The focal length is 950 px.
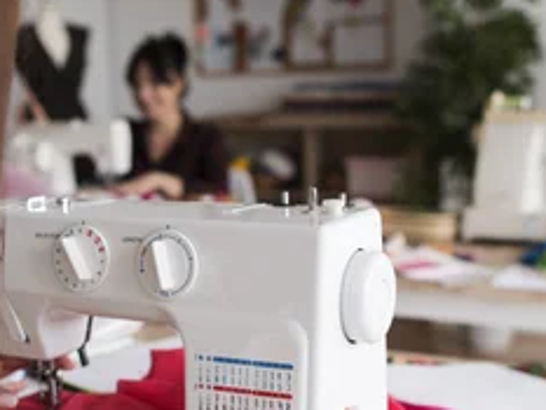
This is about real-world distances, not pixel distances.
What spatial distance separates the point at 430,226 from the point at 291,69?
2.83 metres

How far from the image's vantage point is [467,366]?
4.10ft

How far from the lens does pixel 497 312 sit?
189cm

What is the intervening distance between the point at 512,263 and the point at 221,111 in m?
3.40

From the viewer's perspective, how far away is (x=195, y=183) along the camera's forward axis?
138 inches

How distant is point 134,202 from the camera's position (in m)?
0.92

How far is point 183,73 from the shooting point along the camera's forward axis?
358cm

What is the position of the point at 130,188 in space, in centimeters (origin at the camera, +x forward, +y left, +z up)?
(291, 44, 5)

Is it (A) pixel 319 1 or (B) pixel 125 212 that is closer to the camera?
(B) pixel 125 212

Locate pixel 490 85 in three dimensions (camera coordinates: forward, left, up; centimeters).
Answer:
(384, -85, 46)

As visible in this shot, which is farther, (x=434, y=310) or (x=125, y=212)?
(x=434, y=310)

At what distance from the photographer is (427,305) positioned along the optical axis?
76.5 inches

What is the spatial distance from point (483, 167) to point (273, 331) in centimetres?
174

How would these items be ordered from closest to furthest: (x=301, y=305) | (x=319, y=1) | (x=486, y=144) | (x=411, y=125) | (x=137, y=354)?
(x=301, y=305)
(x=137, y=354)
(x=486, y=144)
(x=411, y=125)
(x=319, y=1)

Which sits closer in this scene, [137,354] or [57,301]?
[57,301]

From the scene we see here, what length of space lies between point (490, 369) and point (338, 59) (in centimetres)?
390

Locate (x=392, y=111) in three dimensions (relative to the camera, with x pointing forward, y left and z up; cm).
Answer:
(447, -55, 42)

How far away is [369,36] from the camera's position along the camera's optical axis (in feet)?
16.2

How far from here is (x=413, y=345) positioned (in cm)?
331

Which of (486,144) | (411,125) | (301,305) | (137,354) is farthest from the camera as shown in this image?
(411,125)

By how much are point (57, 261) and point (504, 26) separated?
10.6 feet

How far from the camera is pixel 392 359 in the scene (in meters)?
1.34

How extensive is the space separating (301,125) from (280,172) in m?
0.27
